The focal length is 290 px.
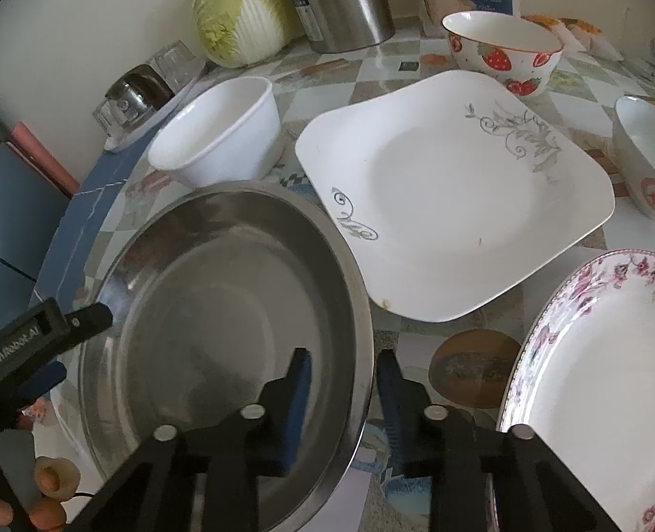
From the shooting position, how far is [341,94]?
0.849ft

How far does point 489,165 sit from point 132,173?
43.8 cm

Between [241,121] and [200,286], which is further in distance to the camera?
[200,286]

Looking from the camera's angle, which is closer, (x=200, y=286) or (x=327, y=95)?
(x=200, y=286)

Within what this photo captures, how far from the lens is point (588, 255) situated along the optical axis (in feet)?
0.406

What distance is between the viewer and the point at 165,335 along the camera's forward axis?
192 millimetres

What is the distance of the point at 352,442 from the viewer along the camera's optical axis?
0.316 ft

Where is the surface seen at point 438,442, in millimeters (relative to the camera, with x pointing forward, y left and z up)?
(65, -30, -48)

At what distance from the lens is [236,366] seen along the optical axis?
0.163 m

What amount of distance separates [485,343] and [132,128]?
0.613 meters

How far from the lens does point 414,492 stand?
0.342 feet

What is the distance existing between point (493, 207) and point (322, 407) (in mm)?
148

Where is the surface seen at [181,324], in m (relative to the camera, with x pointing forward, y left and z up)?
(0.191, 0.106, -0.041)

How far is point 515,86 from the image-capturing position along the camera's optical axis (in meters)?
0.172

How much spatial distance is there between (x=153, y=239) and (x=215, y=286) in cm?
7.5

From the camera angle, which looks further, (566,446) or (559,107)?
(559,107)

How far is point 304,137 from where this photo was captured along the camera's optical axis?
0.624 feet
